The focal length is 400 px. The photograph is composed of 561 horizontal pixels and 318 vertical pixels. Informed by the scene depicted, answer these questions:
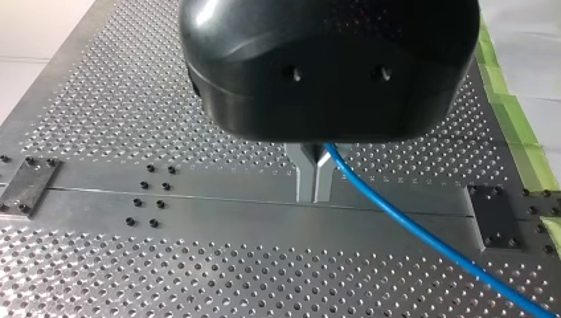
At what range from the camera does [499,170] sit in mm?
590

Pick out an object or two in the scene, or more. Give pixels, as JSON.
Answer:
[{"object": "cable", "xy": [410, 228]}]

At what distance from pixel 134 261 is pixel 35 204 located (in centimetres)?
16.5

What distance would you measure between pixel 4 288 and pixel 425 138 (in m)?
0.594

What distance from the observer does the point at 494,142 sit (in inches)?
24.66

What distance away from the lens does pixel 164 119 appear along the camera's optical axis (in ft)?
2.111

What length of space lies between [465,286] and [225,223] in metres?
0.299

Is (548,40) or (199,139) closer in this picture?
(199,139)

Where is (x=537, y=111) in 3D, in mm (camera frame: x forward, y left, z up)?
(677, -424, 100)

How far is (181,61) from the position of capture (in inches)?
29.36

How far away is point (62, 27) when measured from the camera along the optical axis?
0.831 metres

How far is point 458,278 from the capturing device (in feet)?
1.567

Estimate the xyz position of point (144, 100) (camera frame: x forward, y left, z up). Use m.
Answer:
(0.675, 0.235, 0.120)

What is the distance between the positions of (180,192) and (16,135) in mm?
285

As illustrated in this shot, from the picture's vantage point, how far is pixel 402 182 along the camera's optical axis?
57.1 cm

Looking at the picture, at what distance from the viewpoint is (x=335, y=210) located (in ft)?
1.762

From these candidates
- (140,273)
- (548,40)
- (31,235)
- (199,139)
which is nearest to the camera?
(140,273)

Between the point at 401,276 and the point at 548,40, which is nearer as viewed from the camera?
the point at 401,276
